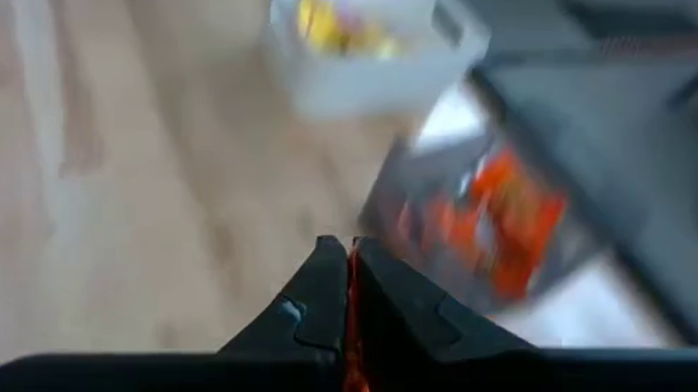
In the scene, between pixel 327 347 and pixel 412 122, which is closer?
pixel 327 347

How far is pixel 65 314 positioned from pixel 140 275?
0.048 metres

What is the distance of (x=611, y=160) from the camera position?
207.8 cm

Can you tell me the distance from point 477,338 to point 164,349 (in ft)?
0.827

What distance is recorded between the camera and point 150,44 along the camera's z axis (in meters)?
0.403

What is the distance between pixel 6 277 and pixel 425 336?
290mm

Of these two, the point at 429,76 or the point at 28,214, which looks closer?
the point at 28,214

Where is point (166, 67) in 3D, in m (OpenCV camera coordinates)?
(-0.163, -0.114, 0.392)

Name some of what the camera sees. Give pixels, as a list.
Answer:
- packet (349, 353)

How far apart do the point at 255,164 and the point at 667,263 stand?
1941 mm

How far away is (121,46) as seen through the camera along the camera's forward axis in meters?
0.388

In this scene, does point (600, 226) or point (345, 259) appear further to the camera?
point (600, 226)

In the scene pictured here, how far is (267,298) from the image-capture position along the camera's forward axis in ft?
1.014

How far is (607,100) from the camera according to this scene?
2.370 m

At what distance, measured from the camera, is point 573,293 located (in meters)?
0.410

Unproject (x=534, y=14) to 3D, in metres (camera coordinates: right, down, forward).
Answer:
(1.055, -1.038, 2.658)

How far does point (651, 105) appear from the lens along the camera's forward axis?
2480 millimetres

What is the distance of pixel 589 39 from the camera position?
268.2 cm
